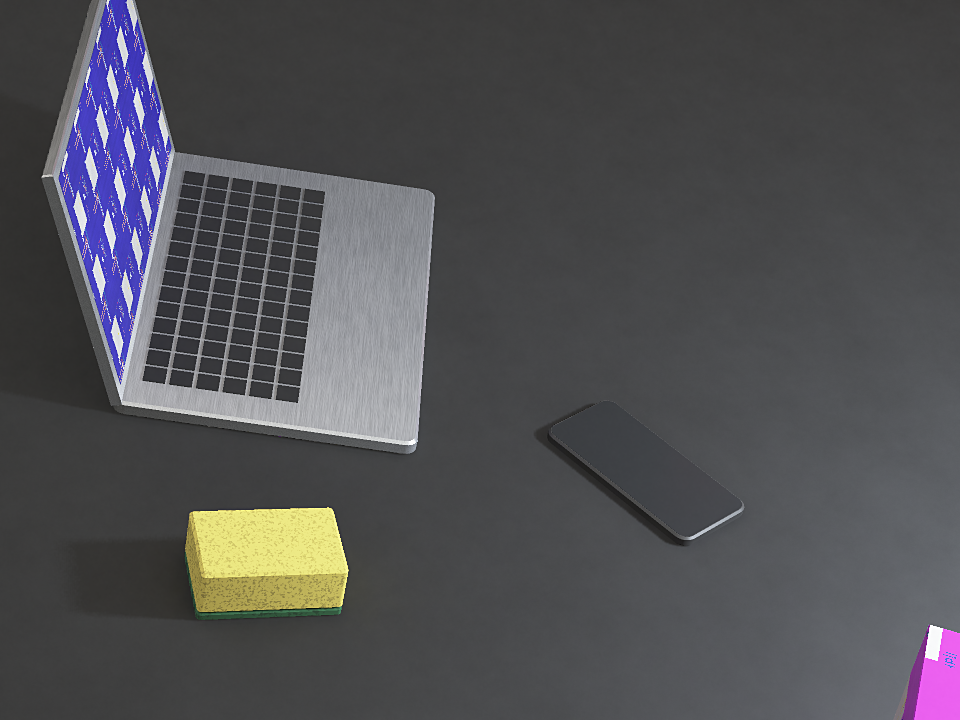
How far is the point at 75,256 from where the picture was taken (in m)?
1.768

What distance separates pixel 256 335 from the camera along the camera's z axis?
1.929 m

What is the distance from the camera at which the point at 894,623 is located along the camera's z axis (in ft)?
5.955

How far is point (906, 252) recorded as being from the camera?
7.125ft

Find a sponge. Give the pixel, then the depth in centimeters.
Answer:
(265,563), 170.1 centimeters

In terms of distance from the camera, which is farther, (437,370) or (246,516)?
(437,370)

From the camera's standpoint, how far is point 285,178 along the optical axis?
6.854ft

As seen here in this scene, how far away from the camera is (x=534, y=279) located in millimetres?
2058

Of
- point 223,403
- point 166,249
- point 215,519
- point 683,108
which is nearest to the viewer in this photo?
point 215,519

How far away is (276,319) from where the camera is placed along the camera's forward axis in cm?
194.5

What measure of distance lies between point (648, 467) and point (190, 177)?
0.448 meters

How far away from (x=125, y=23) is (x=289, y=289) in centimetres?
23.3

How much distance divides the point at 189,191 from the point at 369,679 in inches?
20.34

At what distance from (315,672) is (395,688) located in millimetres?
52

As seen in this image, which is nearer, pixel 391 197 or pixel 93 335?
pixel 93 335

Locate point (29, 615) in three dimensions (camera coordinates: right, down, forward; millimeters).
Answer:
(-288, 163, 1687)

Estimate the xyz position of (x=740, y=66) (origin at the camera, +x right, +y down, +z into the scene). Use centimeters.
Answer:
(23.3, -26.2, 236.0)

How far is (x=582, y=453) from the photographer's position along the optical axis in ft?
6.200
